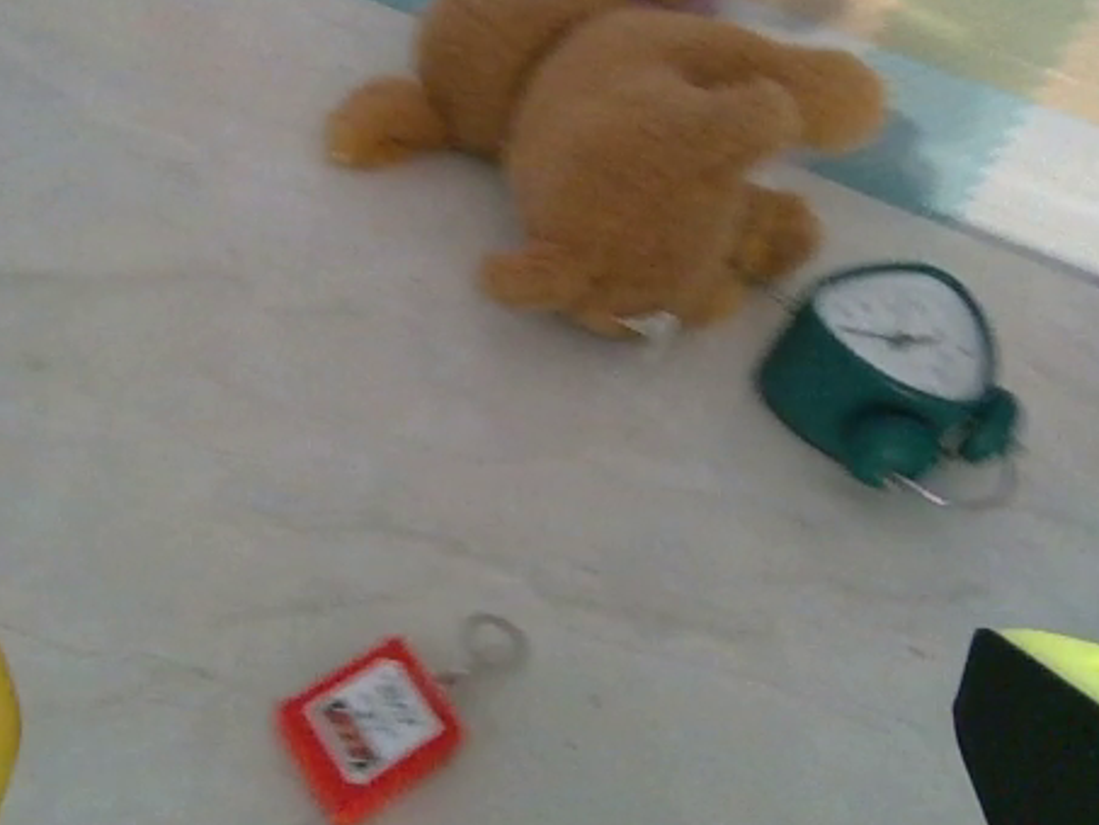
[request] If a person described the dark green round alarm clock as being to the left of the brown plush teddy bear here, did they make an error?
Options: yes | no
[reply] yes
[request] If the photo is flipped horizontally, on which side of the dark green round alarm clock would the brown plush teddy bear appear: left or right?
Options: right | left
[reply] right
